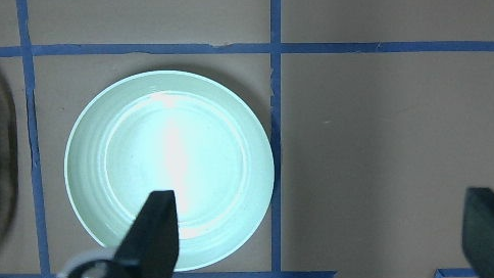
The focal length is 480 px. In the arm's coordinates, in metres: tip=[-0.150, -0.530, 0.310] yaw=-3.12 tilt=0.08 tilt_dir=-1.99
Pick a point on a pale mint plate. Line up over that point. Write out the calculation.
Pale mint plate: at (169, 167)
Where the gripper would land: (292, 85)
Offset right in the image ≈ -0.122 m
Offset up in the image ≈ -0.078 m
Image right, in the arm's axes = (cos(yaw), sin(yaw)) = (cos(-3.12), sin(-3.12)) = (-1.000, -0.022)
Image up, in the arm's axes = (-sin(yaw), cos(yaw)) = (0.022, -1.000)
Move = offset right × image right + offset up × image up = -0.122 × (-1.000, -0.022) + (-0.078) × (0.022, -1.000) = (0.120, 0.081) m
New position = tip + move = (-0.150, -0.530) + (0.120, 0.081) = (-0.030, -0.449) m
Length of the move = √(0.120² + 0.081²) = 0.145 m
Lined up before moving (within 0.02 m)? 0.145 ≥ 0.02, so no
